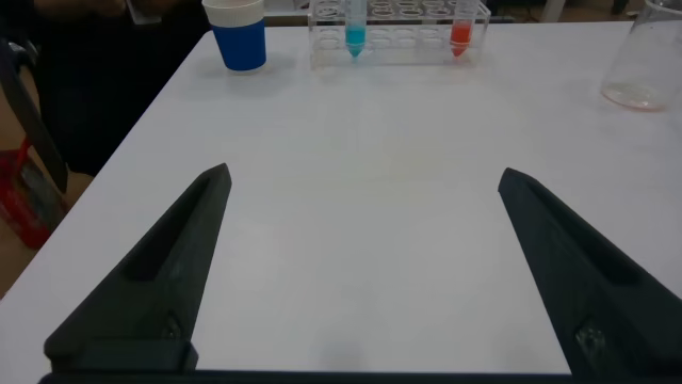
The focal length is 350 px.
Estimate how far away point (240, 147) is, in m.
0.363
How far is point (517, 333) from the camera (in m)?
0.221
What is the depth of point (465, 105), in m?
0.416
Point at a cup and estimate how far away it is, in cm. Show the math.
Position in the image: (236, 47)
Opposite edges: (216, 36), (263, 34)
Size in pixels = sqrt((263 - 216)^2 + (36 - 34)^2) = 47 px
Physical size: about 6.1 cm
Depth = focal length * physical size / size in pixels = 350 * 6.1 / 47 = 45.4 cm
